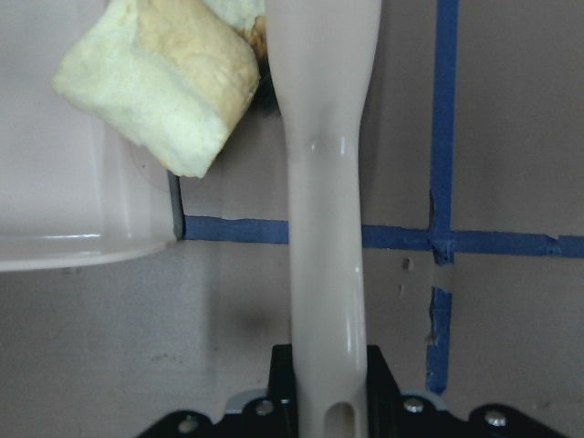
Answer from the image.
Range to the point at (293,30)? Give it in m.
0.136 m.

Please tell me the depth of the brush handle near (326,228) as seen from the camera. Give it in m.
It's about 0.137 m away.

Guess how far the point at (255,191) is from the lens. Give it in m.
Somewhere near 0.181 m.

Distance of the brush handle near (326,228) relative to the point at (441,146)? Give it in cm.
Just about 8.2 cm.

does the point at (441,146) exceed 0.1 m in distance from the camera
yes

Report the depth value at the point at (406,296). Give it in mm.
186 mm.

